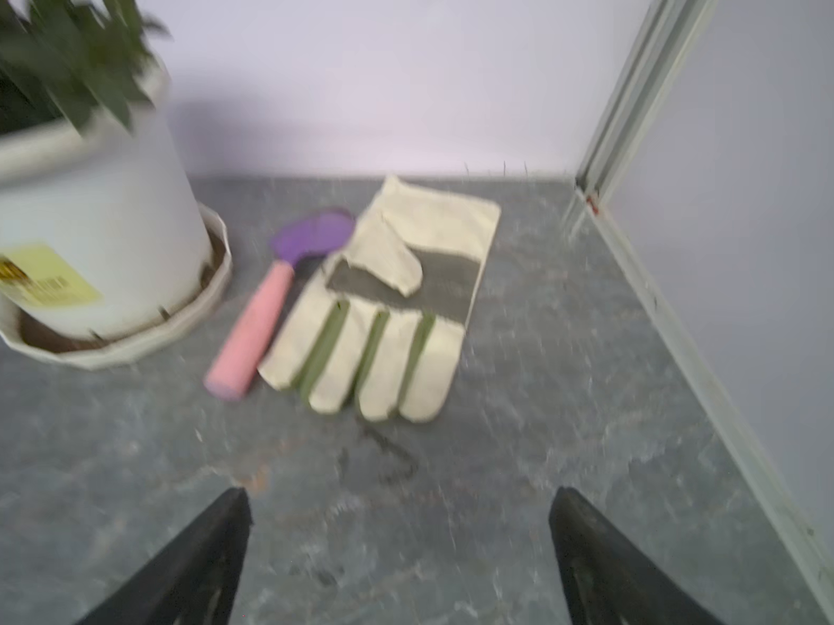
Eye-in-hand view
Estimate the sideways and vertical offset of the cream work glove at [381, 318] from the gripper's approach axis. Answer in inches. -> left 0.5 and down 1.7
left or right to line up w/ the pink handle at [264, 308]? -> left
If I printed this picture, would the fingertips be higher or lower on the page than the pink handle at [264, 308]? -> lower
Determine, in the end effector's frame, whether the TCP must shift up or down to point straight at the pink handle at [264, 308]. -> down
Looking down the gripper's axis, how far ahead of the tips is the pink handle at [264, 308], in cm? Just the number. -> 17.9
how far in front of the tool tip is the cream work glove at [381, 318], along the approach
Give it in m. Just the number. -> 0.184
